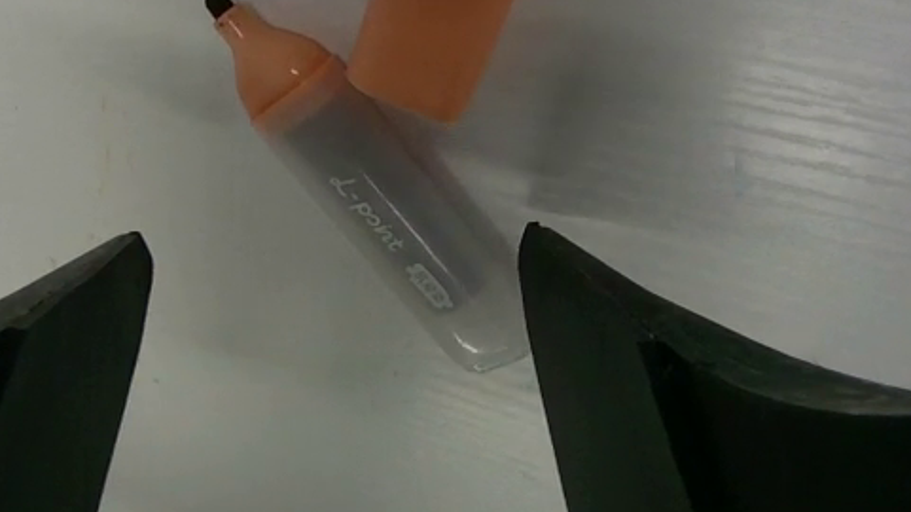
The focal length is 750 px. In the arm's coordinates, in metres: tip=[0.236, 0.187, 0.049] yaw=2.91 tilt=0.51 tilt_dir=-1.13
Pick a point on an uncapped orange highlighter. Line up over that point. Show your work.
Uncapped orange highlighter: pixel (368, 198)
Where the gripper would land: (357, 208)
Offset right in the picture ≈ 0.002 m
Offset up in the picture ≈ 0.003 m
Picture right, in the arm's axes = (cos(yaw), sin(yaw)) = (cos(2.91), sin(2.91)) = (-0.973, 0.230)
Picture up, in the arm's axes = (-sin(yaw), cos(yaw)) = (-0.230, -0.973)
Move = offset right * picture right + offset up * picture up = 0.002 * (-0.973, 0.230) + 0.003 * (-0.230, -0.973) = (-0.003, -0.002) m
Goal = tip + move = (0.236, 0.187) + (-0.003, -0.002) = (0.233, 0.185) m
Length of the move = sqrt((-0.003)^2 + (-0.002)^2) = 0.004 m
Lined up before moving (within 0.02 m)? 0.004 < 0.02, so yes
